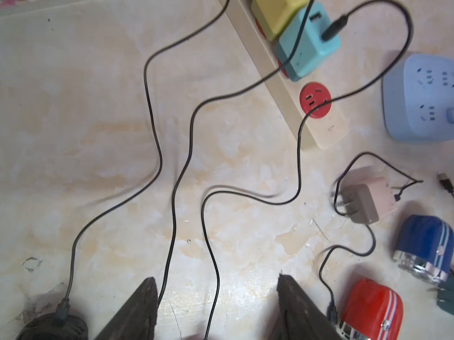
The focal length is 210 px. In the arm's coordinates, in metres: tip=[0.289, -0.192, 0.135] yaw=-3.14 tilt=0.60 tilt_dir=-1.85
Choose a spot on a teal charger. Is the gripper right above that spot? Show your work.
Teal charger: at (305, 48)
Where the gripper would land: (193, 239)
Offset right in the image ≈ 0.087 m
Offset up in the image ≈ 0.159 m
Image right, in the arm's axes = (cos(yaw), sin(yaw)) = (cos(-3.14), sin(-3.14)) = (-1.000, -0.002)
Image up, in the arm's axes = (-sin(yaw), cos(yaw)) = (0.002, -1.000)
Move = offset right × image right + offset up × image up = 0.087 × (-1.000, -0.002) + 0.159 × (0.002, -1.000) = (-0.087, -0.159) m
Target = tip + move = (0.289, -0.192) + (-0.087, -0.159) = (0.202, -0.351) m
Distance to move = √((-0.087)² + (-0.159)²) = 0.181 m
Lined up (within 0.02 m)? 0.181 ≥ 0.02, so no
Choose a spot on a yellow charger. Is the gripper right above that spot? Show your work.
Yellow charger: at (275, 12)
Where the gripper would land: (193, 239)
Offset right in the image ≈ 0.065 m
Offset up in the image ≈ 0.193 m
Image right, in the arm's axes = (cos(yaw), sin(yaw)) = (cos(-3.14), sin(-3.14)) = (-1.000, -0.002)
Image up, in the arm's axes = (-sin(yaw), cos(yaw)) = (0.002, -1.000)
Move = offset right × image right + offset up × image up = 0.065 × (-1.000, -0.002) + 0.193 × (0.002, -1.000) = (-0.065, -0.193) m
Target = tip + move = (0.289, -0.192) + (-0.065, -0.193) = (0.224, -0.385) m
Distance to move = √((-0.065)² + (-0.193)²) = 0.204 m
Lined up (within 0.02 m)? 0.204 ≥ 0.02, so no
